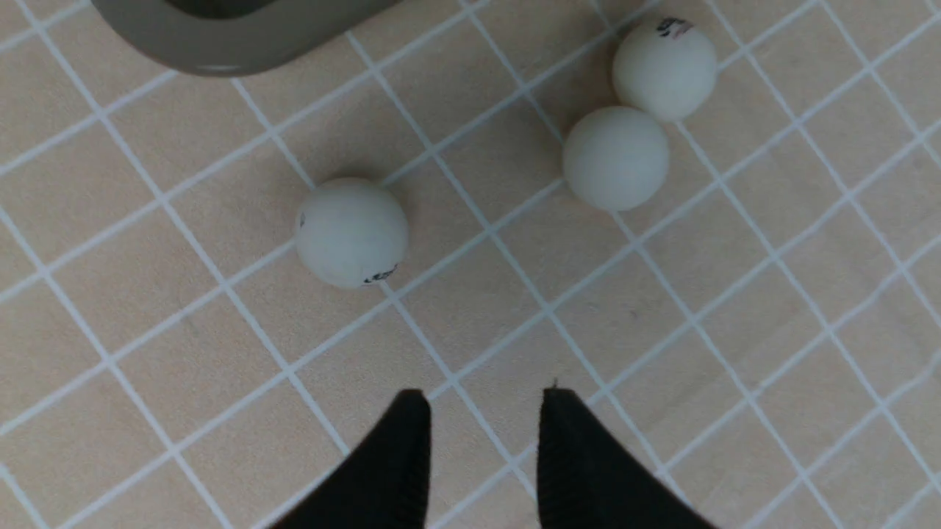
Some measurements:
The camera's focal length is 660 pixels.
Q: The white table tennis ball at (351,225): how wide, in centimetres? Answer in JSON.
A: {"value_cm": 3.8}
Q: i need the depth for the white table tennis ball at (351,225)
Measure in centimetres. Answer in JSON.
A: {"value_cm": 22.2}
